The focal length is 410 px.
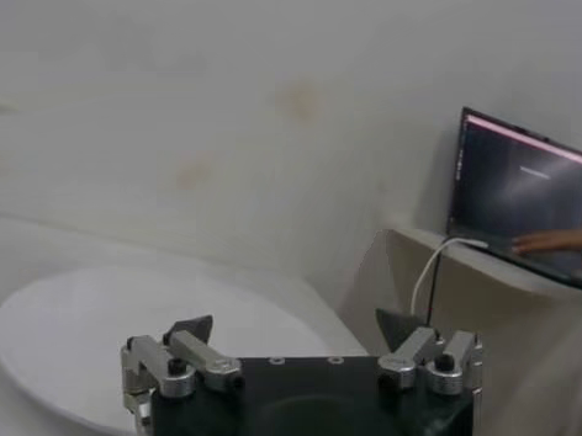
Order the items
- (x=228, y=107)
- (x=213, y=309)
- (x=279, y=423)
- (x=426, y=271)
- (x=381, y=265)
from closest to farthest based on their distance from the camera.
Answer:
(x=279, y=423)
(x=213, y=309)
(x=426, y=271)
(x=228, y=107)
(x=381, y=265)

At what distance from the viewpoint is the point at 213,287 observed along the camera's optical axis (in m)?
0.559

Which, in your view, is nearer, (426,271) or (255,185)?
(426,271)

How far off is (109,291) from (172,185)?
29.5 centimetres

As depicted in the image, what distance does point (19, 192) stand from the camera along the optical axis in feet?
2.150

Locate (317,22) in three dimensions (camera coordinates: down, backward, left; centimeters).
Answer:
(-34.3, -72.1, -4.6)

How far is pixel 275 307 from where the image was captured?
0.538 meters

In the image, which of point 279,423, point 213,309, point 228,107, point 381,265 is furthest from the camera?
point 381,265

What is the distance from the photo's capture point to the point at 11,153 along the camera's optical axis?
64.2 cm

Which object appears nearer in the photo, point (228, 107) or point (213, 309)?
point (213, 309)

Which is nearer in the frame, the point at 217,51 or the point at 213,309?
the point at 213,309

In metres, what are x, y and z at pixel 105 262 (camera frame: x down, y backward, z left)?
(0.065, -0.577, 0.269)

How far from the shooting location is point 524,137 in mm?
835

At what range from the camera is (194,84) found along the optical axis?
0.692 m

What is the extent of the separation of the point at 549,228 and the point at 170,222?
2.492 ft

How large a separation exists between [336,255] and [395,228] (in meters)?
0.129

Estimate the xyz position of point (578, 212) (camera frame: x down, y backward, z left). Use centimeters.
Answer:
(-1.2, -88.5, -61.7)

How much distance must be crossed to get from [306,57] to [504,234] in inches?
20.18

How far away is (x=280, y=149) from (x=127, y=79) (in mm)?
284

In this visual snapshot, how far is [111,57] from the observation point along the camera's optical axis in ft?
2.140

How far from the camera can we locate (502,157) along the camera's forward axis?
0.814 m

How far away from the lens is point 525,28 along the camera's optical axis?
2.694ft

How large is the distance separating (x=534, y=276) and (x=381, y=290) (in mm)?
361
